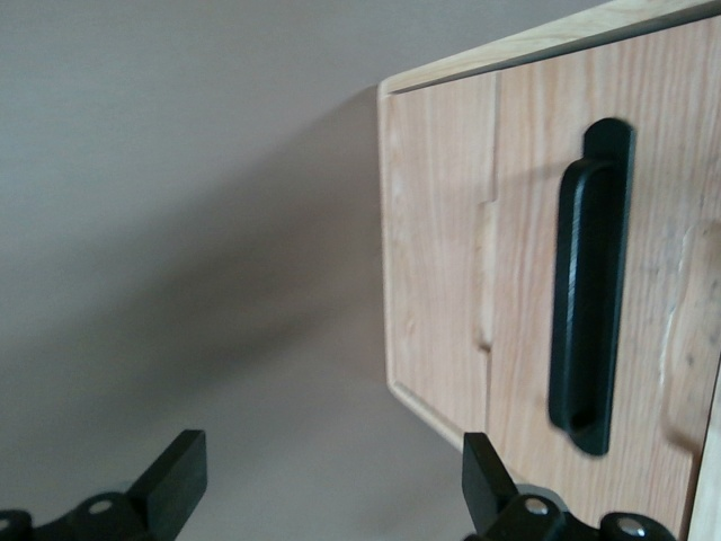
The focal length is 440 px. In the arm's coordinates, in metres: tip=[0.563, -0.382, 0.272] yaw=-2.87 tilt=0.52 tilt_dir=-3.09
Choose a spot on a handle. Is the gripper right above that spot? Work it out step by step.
Handle: pixel (594, 197)
Going straight down, the gripper lands at: (199, 261)
Offset right in the picture ≈ 0.164 m
Offset up in the picture ≈ 0.071 m
Picture right, in the arm's axes = (cos(yaw), sin(yaw)) = (cos(-2.87), sin(-2.87)) = (-0.963, -0.268)
Picture up, in the arm's axes = (-sin(yaw), cos(yaw)) = (0.268, -0.963)
Move = offset right × picture right + offset up × picture up = 0.164 × (-0.963, -0.268) + 0.071 × (0.268, -0.963) = (-0.139, -0.112) m
Target = tip + move = (0.563, -0.382) + (-0.139, -0.112) = (0.424, -0.494) m
Length of the move = √((-0.139)² + (-0.112)²) = 0.179 m
Lined up (within 0.02 m)? 0.179 ≥ 0.02, so no
